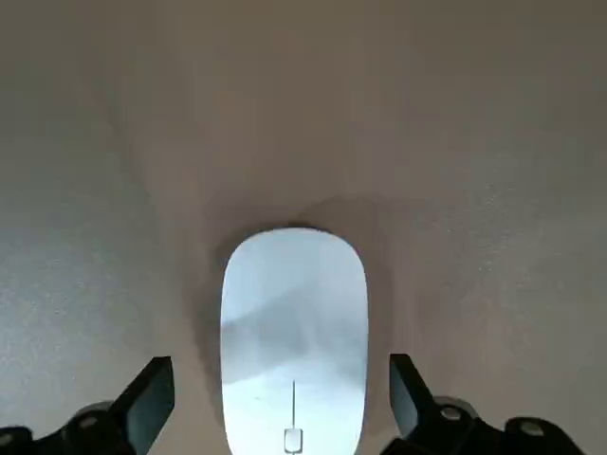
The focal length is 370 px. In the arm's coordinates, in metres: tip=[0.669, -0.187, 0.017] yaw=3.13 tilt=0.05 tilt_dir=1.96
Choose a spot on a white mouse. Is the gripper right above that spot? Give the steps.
White mouse: pixel (295, 333)
Spot straight below the gripper: (284, 357)
Offset right in the picture ≈ 0.005 m
Offset up in the picture ≈ 0.017 m
Picture right, in the arm's axes = (cos(yaw), sin(yaw)) = (cos(3.13), sin(3.13)) = (-1.000, 0.012)
Picture up, in the arm's axes = (-sin(yaw), cos(yaw)) = (-0.012, -1.000)
Move = offset right * picture right + offset up * picture up = 0.005 * (-1.000, 0.012) + 0.017 * (-0.012, -1.000) = (-0.005, -0.017) m
Goal = tip + move = (0.669, -0.187) + (-0.005, -0.017) = (0.664, -0.204) m
Distance to move = sqrt((-0.005)^2 + (-0.017)^2) = 0.018 m
Lined up (within 0.02 m)? 0.018 < 0.02, so yes
